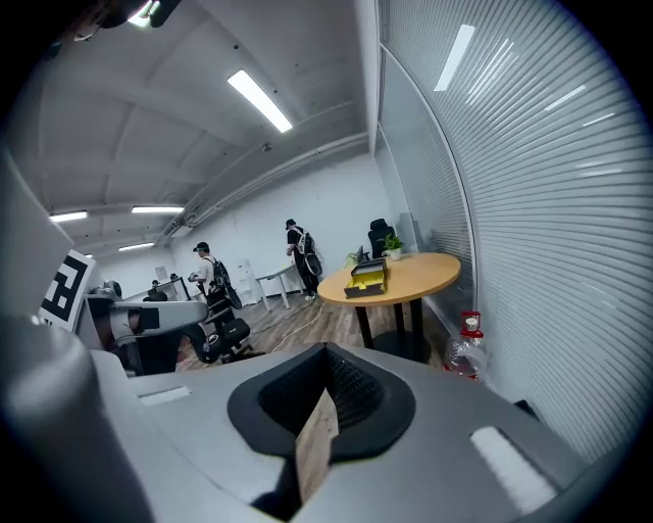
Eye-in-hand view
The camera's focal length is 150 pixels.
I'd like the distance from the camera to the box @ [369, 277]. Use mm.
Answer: 907 millimetres
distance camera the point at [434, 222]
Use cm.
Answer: 113.0 centimetres
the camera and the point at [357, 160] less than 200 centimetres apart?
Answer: no
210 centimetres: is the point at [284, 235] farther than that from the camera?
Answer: yes
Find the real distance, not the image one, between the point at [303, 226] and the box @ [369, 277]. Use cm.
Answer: 274.8 centimetres
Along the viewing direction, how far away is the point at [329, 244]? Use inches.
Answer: 130.9 inches
